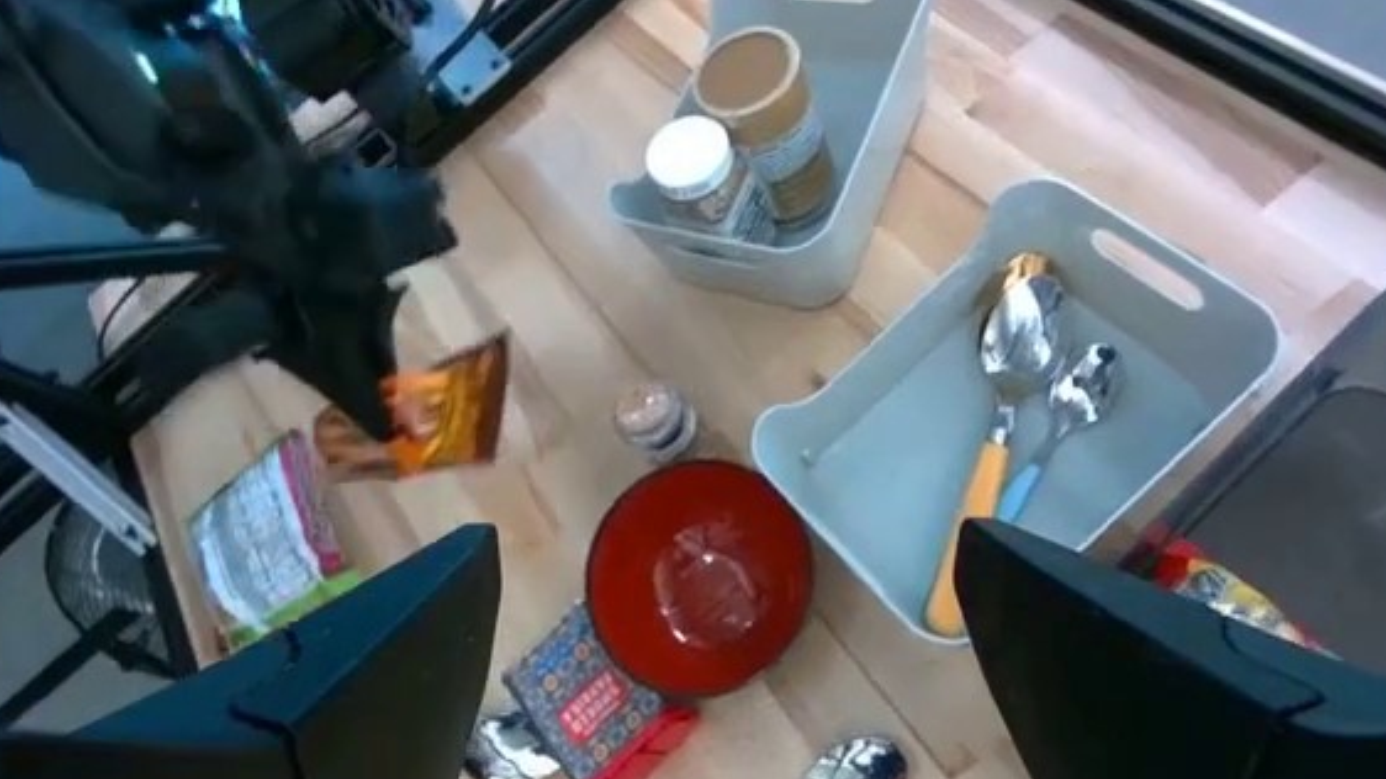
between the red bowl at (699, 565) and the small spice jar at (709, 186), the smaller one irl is the small spice jar.
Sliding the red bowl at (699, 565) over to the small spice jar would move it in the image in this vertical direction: up.
